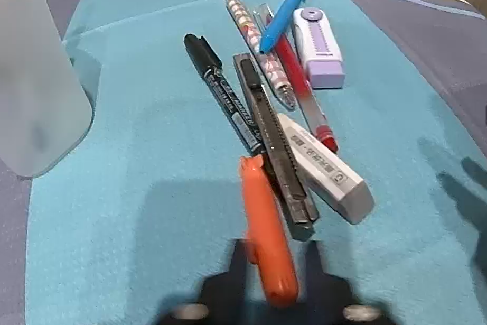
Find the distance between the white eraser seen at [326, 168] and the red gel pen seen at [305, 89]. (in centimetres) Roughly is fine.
Just about 5 centimetres.
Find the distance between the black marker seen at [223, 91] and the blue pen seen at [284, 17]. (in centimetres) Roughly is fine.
Just about 7 centimetres.
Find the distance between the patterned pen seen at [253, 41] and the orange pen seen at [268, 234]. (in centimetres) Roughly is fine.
Just about 13 centimetres.
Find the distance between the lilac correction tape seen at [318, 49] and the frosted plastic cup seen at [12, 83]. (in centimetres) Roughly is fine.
Just about 17 centimetres.
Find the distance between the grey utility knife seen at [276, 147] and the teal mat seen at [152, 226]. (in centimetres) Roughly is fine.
Just about 6 centimetres.
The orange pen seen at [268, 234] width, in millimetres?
About 15 millimetres, judging by the image.
